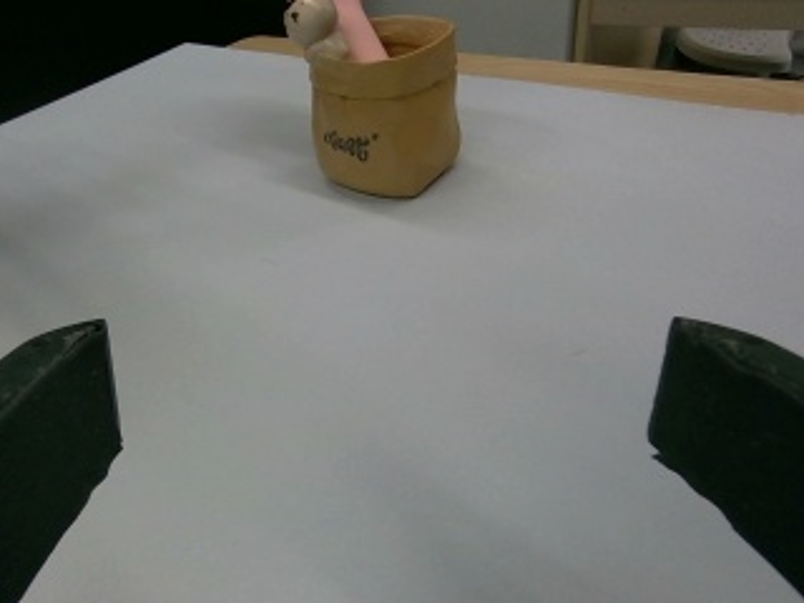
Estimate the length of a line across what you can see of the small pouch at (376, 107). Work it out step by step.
True size ≈ 7.5 cm
Endpoints: (311, 110), (452, 105)
Size in pixels = √((452 - 311)² + (110 - 105)²) = 141 px
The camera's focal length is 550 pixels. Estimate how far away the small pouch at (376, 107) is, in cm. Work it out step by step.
Distance = focal length · true size / size in pixels = 550 · 7.5 / 141 = 29.3 cm
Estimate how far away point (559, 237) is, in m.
0.25
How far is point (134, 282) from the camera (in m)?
0.29
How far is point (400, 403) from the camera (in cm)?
19.7
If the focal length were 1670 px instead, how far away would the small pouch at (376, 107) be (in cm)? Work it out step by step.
Distance = focal length · true size / size in pixels = 1670 · 7.5 / 141 = 88.8 cm
